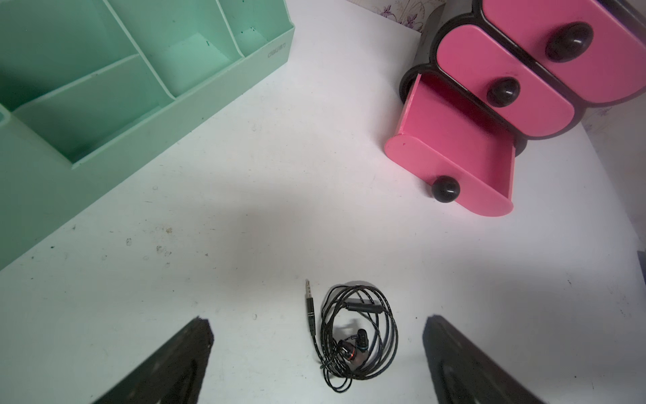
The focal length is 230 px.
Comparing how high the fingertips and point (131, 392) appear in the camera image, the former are higher.
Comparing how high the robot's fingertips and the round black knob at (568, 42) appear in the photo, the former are lower.
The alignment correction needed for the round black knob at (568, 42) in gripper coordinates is 0.22 m to the right and 0.11 m up.
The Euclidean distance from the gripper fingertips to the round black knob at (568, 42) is 0.31 m.
